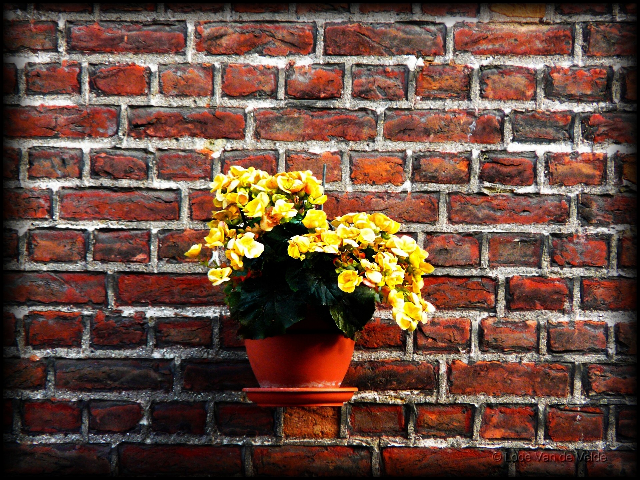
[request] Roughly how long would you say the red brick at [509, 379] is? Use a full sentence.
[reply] The longest measurement of the red brick at [509, 379] is around 0.20 m.
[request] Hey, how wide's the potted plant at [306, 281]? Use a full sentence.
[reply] The real width of the potted plant at [306, 281] is roughly 0.38 m.
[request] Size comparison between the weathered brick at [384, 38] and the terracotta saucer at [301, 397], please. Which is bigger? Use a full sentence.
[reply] In the comparison of the weathered brick at [384, 38] and the terracotta saucer at [301, 397], the larger is the weathered brick.
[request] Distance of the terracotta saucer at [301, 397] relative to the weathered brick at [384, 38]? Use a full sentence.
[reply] As the crow flies, the weathered brick at [384, 38] to the terracotta saucer at [301, 397] is 0.63 m.
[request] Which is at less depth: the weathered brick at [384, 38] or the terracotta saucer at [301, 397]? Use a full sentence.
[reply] Of the weathered brick at [384, 38] and the terracotta saucer at [301, 397], the shallower in depth is the terracotta saucer.
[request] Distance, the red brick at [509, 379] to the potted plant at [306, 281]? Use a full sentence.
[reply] A straight line from the red brick at [509, 379] to the potted plant at [306, 281] would be 0.42 m long.
